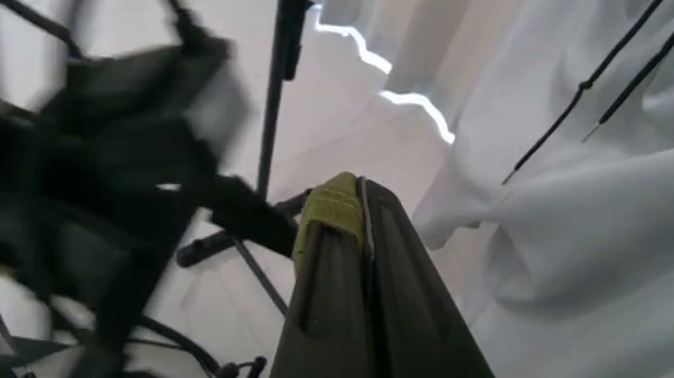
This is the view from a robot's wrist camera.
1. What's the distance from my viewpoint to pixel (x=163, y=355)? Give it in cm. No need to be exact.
The camera sees pixel (x=163, y=355) at a depth of 66 centimetres.
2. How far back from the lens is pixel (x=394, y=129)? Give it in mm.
Along the camera's viewing axis, pixel (x=394, y=129) is 1432 millimetres out.
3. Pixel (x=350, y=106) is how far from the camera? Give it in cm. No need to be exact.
Pixel (x=350, y=106) is at a depth of 145 centimetres.
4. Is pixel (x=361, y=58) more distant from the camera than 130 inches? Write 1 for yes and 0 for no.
0
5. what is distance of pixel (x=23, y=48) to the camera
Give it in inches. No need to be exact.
Pixel (x=23, y=48) appears at a camera distance of 51 inches.
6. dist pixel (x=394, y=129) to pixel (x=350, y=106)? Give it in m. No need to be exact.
From pixel (x=394, y=129) to pixel (x=350, y=106) it is 0.15 metres.
